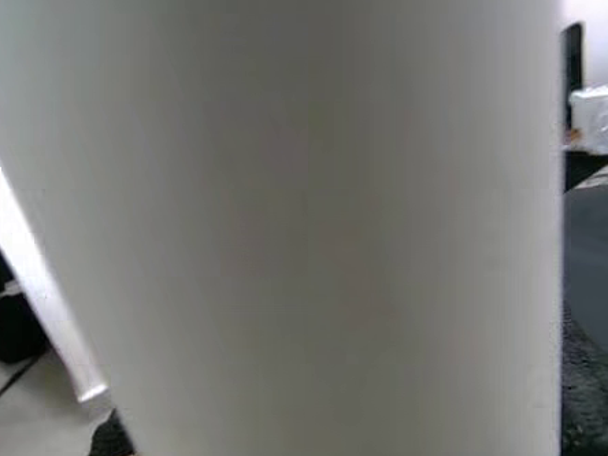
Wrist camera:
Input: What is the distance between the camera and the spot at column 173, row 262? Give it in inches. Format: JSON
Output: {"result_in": 2}
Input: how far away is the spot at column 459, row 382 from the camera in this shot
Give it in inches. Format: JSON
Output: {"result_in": 2}
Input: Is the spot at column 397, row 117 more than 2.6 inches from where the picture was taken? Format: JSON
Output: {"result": false}
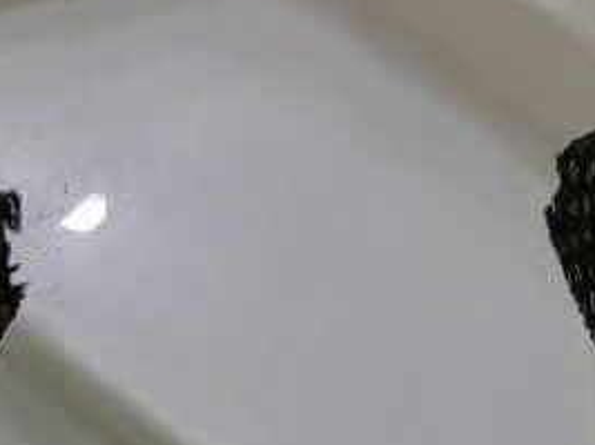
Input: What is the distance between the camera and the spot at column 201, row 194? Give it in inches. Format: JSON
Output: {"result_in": 7}
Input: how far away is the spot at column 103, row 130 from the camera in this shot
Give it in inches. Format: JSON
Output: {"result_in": 6}
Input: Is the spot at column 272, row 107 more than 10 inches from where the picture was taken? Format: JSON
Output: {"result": false}
